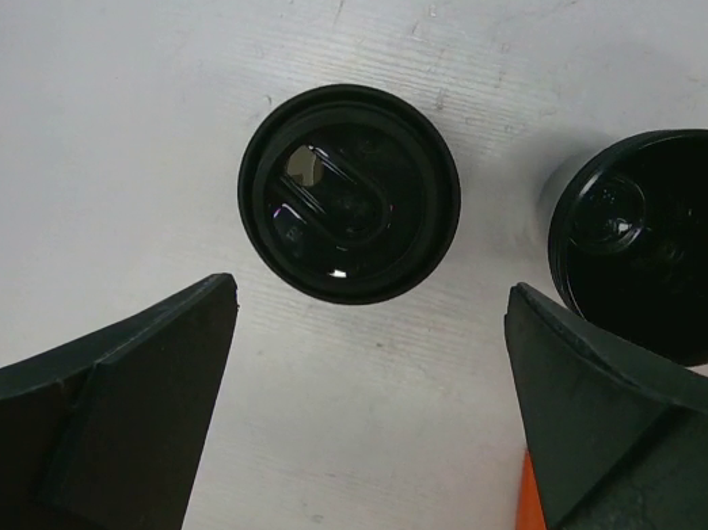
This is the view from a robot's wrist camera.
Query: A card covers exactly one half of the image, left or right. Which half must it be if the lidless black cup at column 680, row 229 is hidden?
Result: right
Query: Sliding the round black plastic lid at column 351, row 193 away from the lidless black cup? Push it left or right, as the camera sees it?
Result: left
